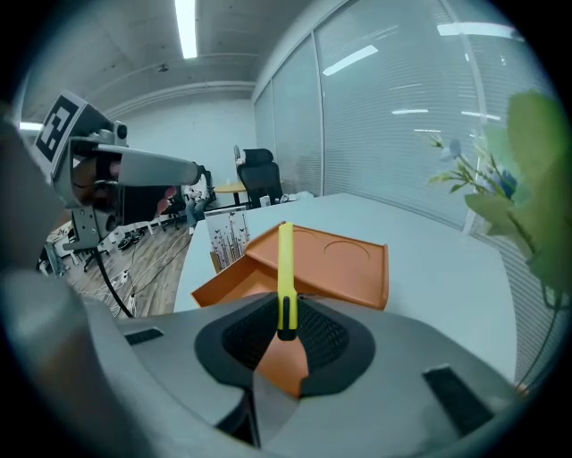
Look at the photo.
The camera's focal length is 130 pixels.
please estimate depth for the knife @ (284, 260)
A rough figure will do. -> approximately 12 centimeters
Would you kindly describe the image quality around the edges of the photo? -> The view is a wide fisheye image with dark, rounded corners and some blur near the edges.
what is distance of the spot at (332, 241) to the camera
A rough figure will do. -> approximately 26 centimeters
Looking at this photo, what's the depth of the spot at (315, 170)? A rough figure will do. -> approximately 128 centimeters
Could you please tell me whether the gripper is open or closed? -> Closed around an object
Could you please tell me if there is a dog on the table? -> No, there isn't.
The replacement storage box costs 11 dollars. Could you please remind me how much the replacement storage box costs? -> 11 dollars
